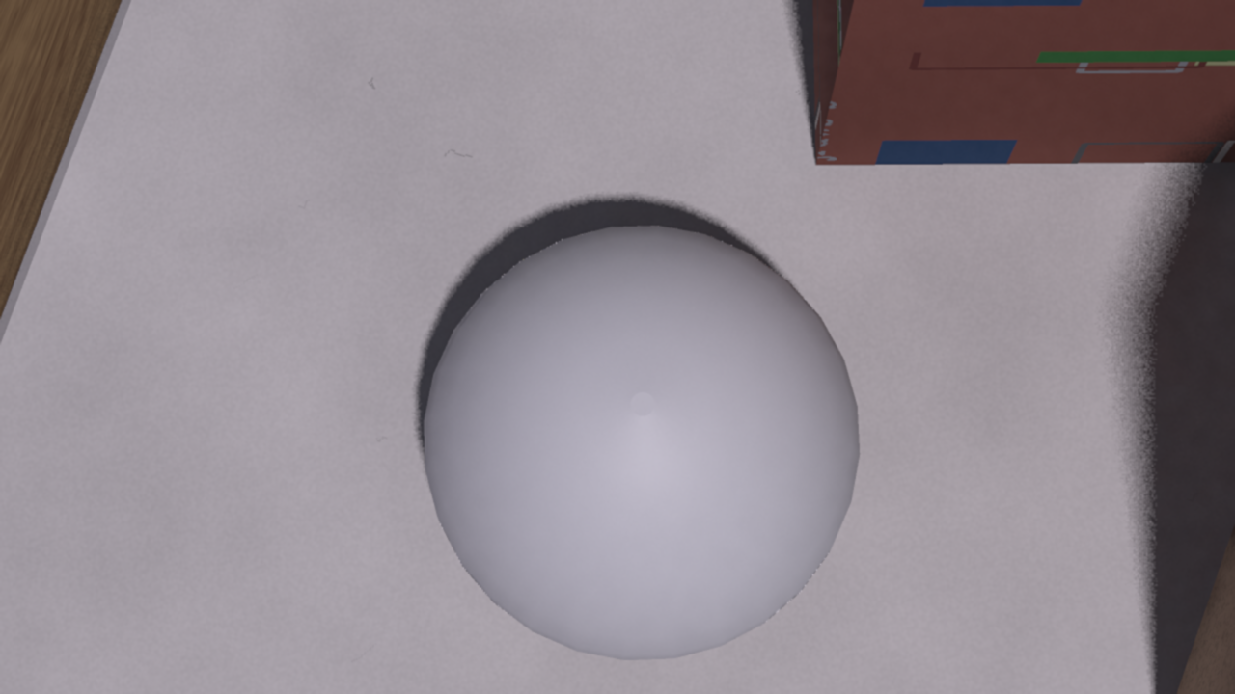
- what depth is the ball at (642, 442) at
Use centimetres. A rough figure will do. Tell me briefly.
- The scene depth at the ball at (642, 442) is 47 centimeters.
- Need depth of pixel (1017, 250) from the camera. Use centimetres. A rough figure will do. Tell me briefly.
- From the lens, pixel (1017, 250) is about 55 centimeters away.
- Find the depth of pixel (625, 584). Use centimetres. A rough figure will do. Tell me briefly.
- The depth of pixel (625, 584) is 48 centimeters.
- How far does pixel (321, 371) lie from the point of view of this shot? Use centimetres. A rough figure will do. Tell me briefly.
- The depth of pixel (321, 371) is 54 centimeters.
- i need the depth for pixel (476, 469)
Use centimetres. A rough figure will do. Tell me briefly.
- The depth of pixel (476, 469) is 48 centimeters.
- Let me know the depth of pixel (659, 332). Use centimetres. A rough figure will do. Tell me briefly.
- Looking through the camera, pixel (659, 332) is about 48 centimeters away.
